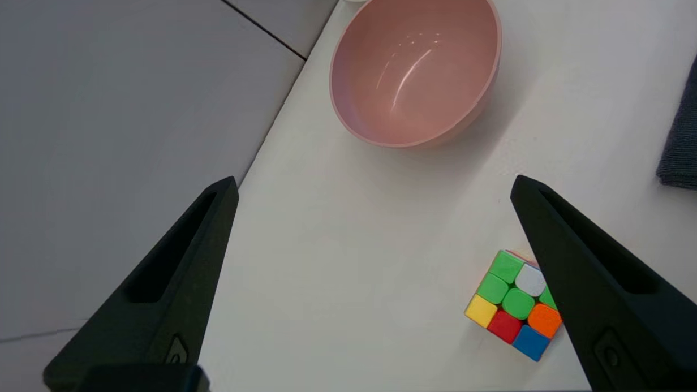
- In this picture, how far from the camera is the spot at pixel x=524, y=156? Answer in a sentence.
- Seen from the camera, the spot at pixel x=524, y=156 lies at a depth of 12.1 inches.
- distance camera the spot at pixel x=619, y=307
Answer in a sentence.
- Relative to the camera, the spot at pixel x=619, y=307 sits at a depth of 2.8 inches.
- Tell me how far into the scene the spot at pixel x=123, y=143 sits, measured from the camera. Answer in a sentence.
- The camera is separated from the spot at pixel x=123, y=143 by 13.8 inches.
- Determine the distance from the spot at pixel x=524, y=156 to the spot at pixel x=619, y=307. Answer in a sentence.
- distance from the spot at pixel x=524, y=156 to the spot at pixel x=619, y=307 is roughly 10.3 inches
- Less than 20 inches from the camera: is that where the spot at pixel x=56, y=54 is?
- Yes
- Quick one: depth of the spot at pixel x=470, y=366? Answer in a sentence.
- The range from the camera to the spot at pixel x=470, y=366 is 12.1 inches.
